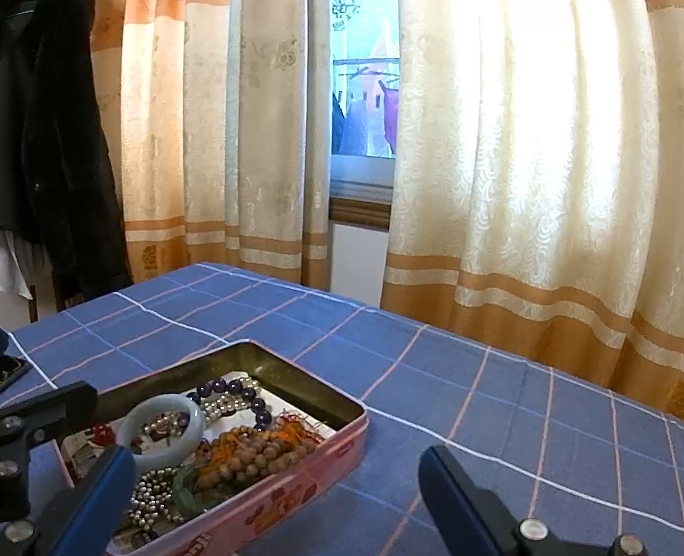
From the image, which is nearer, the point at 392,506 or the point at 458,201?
the point at 392,506

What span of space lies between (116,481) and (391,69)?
1.09 m

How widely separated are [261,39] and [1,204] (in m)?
0.76

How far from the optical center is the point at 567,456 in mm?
291

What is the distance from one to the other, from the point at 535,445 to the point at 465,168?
23.60 inches

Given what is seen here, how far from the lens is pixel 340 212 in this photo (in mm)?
988

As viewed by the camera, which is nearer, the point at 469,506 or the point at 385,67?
the point at 469,506

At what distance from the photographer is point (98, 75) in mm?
1067

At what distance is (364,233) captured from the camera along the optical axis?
3.188 feet

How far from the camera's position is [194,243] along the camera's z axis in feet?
3.55

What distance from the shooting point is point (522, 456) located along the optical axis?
0.958ft

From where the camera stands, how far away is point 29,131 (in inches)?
28.30

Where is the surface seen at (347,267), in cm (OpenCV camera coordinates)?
(1.5, -2.8, 102.0)

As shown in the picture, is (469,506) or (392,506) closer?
(469,506)

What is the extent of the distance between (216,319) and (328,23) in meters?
0.76

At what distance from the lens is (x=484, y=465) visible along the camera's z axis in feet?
0.92

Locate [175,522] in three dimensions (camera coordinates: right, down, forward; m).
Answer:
(-0.102, 0.154, 0.195)

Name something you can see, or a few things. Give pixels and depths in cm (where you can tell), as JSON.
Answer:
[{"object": "purple bead bracelet", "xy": [259, 406]}, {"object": "pale jade bangle", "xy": [132, 425]}, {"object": "open pink tin", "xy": [247, 521], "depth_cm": 18.6}]
